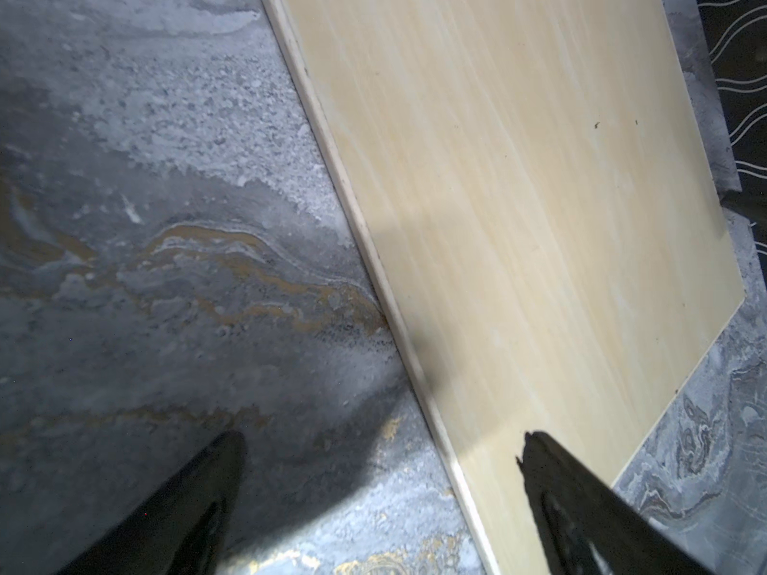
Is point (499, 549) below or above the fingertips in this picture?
Below.

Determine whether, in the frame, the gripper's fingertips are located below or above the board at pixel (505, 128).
Below.

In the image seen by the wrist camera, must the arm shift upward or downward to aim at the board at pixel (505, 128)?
Up.

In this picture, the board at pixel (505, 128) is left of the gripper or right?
Right.

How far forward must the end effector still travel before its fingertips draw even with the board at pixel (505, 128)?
4.3 in.

